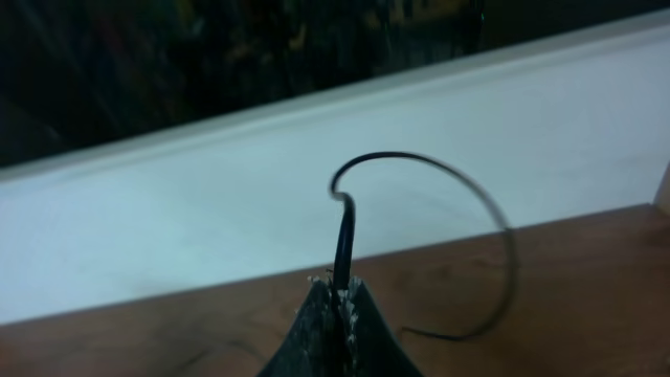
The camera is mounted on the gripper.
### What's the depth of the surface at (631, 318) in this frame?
554 mm

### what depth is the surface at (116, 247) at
733 mm

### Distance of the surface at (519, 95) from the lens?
560 mm

